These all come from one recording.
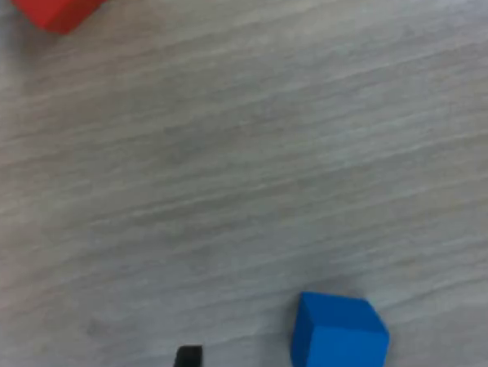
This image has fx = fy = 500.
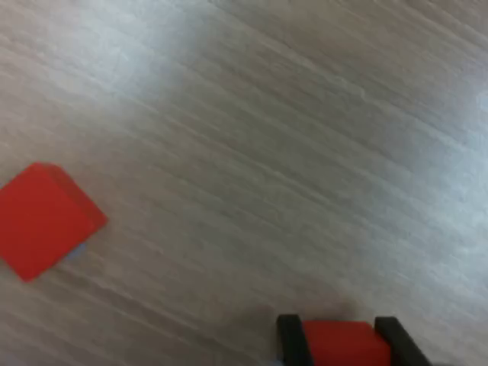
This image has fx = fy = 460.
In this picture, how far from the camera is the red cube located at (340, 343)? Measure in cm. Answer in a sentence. The camera depth at the red cube located at (340, 343) is 14.5 cm.
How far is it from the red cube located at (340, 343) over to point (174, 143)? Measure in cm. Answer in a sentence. Going straight from the red cube located at (340, 343) to point (174, 143) covers 8.6 cm.
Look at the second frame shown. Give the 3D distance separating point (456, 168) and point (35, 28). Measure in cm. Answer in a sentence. Measured in 3D, the distance from point (456, 168) to point (35, 28) is 15.7 cm.
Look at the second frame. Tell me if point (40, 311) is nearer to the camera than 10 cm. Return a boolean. false
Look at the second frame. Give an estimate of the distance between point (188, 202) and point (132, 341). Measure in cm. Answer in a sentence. The distance separating point (188, 202) and point (132, 341) is roughly 5.1 cm.
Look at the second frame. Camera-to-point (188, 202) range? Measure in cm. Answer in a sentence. Seen from the camera, point (188, 202) lies at a depth of 16.4 cm.
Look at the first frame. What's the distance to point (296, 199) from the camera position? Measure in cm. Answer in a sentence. The picture puts point (296, 199) at a depth of 17.3 cm.
